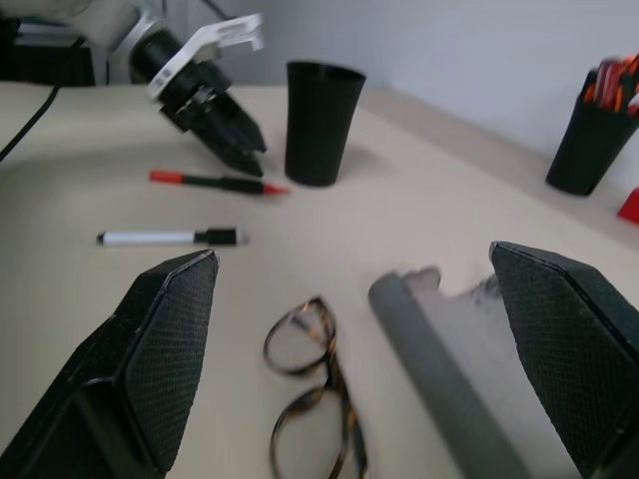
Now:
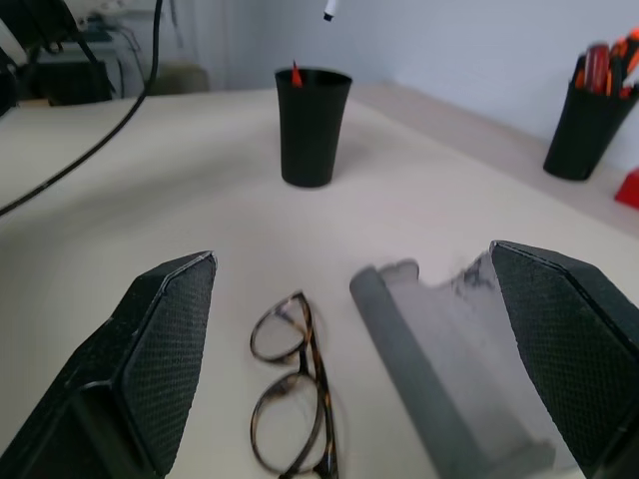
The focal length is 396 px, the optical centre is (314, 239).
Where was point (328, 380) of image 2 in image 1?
[351, 395]
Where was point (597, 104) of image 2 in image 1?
[604, 120]
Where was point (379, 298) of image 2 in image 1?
[405, 307]
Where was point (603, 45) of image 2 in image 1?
[616, 61]
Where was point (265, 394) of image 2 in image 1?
[286, 410]
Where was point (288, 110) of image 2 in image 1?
[300, 103]
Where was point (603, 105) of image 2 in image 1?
[611, 121]
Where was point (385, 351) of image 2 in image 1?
[413, 365]
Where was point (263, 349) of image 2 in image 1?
[279, 359]
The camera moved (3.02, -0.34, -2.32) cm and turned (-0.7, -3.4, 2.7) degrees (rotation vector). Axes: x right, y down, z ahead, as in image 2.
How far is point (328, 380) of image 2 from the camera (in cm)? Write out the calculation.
Match in image 1: (351, 395)
Lens distortion: small
With the camera's turn undone = (351, 395) rotated by (0.7, 3.4, -2.7) degrees = (382, 388)
Disparity in x = 382 - 328 = 54 px
Pixels from centre = 382 - 314 = 68 px
Depth = (focal length * move right - pixels from centre * move ahead) / disparity = (396 * 3.02 - 68 * (-2.32)) / 54 = (1195.92 - (-157.76)) / 54 = 1353.68 / 54 = 25.1 cm
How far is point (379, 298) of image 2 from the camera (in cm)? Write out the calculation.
Match in image 1: (405, 307)
Lens distortion: small
With the camera's turn undone = (405, 307) rotated by (0.7, 3.4, -2.7) degrees = (433, 298)
Disparity in x = 433 - 379 = 54 px
Pixels from centre = 433 - 314 = 119 px
Depth = (focal length * move right - pixels from centre * move ahead) / disparity = (396 * 3.02 - 119 * (-2.32)) / 54 = (1195.92 - (-276.08)) / 54 = 1472 / 54 = 27.3 cm
